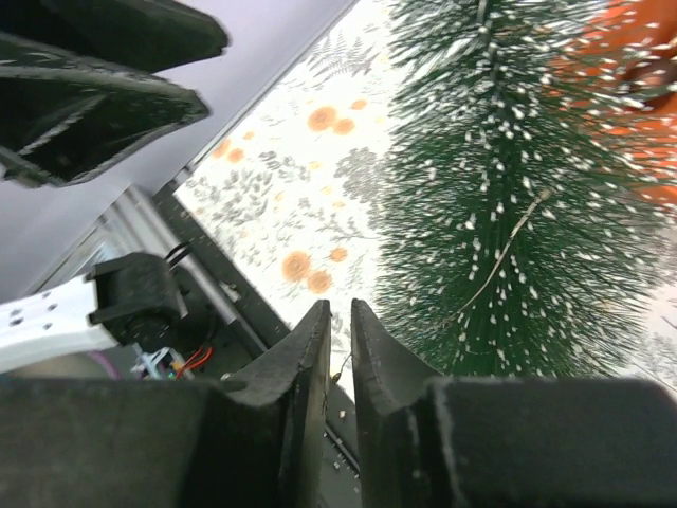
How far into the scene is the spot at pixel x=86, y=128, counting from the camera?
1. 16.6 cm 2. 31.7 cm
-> 1. 16.6 cm
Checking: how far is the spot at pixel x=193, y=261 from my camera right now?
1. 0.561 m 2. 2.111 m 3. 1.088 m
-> 1. 0.561 m
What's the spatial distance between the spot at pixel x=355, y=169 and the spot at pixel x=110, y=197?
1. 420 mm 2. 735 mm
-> 1. 420 mm
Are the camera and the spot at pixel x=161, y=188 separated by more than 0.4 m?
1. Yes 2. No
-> 1. Yes
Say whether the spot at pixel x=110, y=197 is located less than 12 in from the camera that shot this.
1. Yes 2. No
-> 2. No
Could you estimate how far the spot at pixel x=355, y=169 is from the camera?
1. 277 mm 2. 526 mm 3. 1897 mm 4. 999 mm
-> 2. 526 mm
